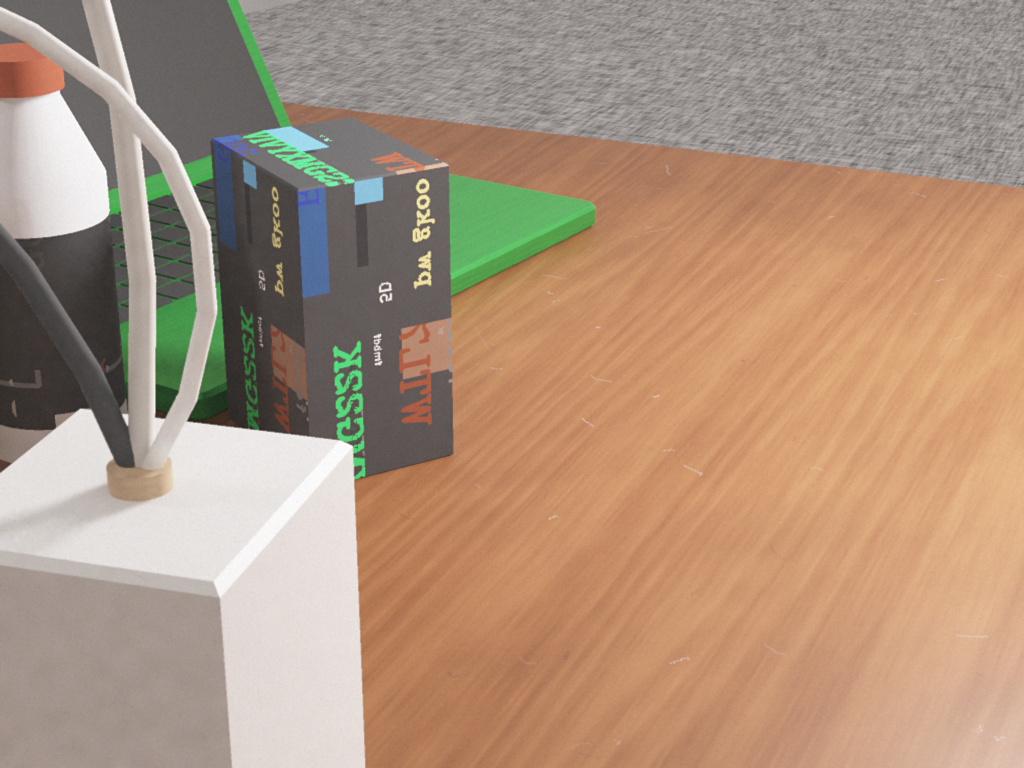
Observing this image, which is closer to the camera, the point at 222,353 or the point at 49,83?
the point at 49,83

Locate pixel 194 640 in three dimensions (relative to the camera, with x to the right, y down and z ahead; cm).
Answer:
(-5.9, 4.8, 35.2)

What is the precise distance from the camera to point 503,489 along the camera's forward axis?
2.283 ft

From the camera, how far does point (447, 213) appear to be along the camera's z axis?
685 millimetres

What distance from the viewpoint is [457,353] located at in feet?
2.684

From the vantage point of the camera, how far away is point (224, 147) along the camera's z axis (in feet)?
2.295

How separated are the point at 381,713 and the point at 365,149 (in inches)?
8.99

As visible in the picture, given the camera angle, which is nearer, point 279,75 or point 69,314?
point 69,314

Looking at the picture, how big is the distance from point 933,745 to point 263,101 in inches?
25.10

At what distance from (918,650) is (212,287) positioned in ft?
1.018

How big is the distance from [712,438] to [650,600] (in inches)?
5.15

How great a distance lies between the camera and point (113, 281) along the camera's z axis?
71.4cm

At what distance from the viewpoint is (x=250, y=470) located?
0.391 metres

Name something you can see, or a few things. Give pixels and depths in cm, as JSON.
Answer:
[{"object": "box", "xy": [337, 289], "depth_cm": 67.1}]

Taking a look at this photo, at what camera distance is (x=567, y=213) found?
37.67 inches

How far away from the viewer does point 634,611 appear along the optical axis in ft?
2.013

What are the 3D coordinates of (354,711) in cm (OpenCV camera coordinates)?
(-3.5, 7.4, 42.7)

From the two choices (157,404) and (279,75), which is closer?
(157,404)
